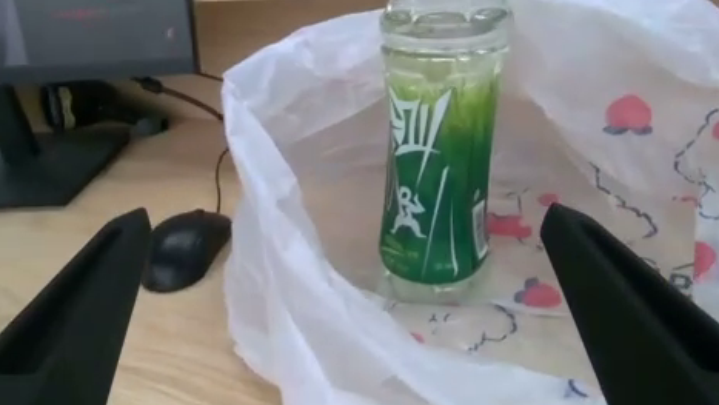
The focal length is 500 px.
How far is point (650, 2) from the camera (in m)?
0.296
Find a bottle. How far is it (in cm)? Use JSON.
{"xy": [441, 150], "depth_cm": 27.9}
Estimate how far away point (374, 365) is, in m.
0.240
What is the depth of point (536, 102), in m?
0.370
